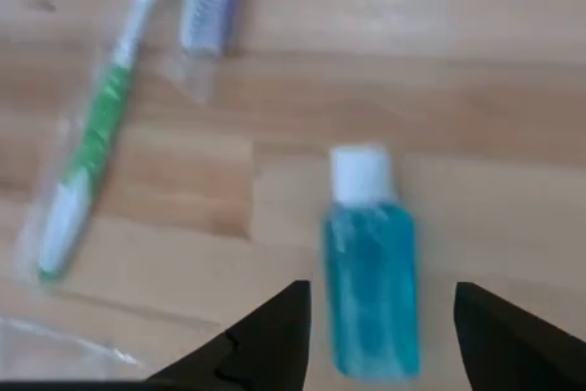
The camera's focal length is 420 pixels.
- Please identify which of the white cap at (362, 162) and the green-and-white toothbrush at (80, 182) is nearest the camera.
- the white cap
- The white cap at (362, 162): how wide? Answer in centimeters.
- 2.1 centimeters
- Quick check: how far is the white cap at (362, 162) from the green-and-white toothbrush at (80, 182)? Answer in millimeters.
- 138 millimeters
